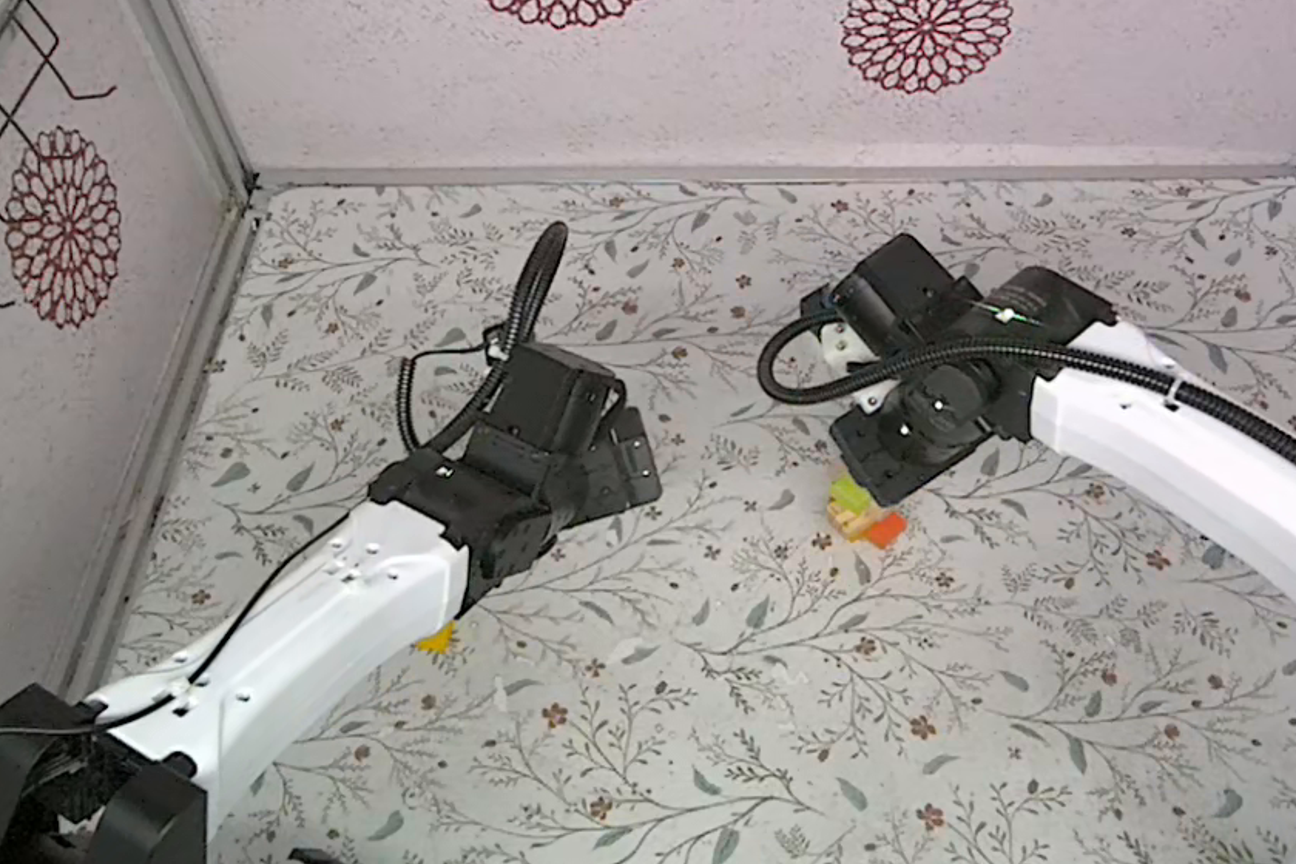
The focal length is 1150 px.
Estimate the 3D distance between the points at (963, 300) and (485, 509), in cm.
29.0
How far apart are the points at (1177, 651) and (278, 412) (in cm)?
80.2
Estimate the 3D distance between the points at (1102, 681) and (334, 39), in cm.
91.5
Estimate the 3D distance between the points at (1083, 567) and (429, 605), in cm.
59.0
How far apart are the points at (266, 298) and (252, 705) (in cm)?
74.0
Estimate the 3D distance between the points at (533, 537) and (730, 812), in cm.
32.5
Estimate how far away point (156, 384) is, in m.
1.132
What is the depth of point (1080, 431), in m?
0.563
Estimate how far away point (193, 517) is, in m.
0.982
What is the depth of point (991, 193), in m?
1.233
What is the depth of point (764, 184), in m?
1.236
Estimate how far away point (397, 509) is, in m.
0.591
